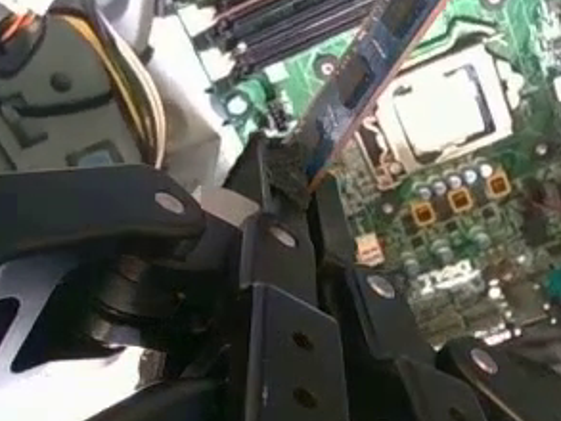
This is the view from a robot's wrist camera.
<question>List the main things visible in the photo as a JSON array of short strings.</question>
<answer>["black robotic gripper fingers", "green motherboard", "memory module", "memory slots", "processor socket", "capacitors", "cables"]</answer>
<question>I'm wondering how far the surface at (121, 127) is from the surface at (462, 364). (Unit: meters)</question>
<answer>My estimate is 0.272 meters.</answer>
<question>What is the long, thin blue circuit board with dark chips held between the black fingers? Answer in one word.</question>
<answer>RAM</answer>
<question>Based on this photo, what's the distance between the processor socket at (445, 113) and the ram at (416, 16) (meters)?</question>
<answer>Around 0.198 meters.</answer>
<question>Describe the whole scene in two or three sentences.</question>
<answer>A black mechanical gripper with several jointed fingers is holding a memory module above a green computer motherboard. The board has a processor socket, dark memory slots and many small components. Yellow and dark cables run past a grey part on the left.</answer>
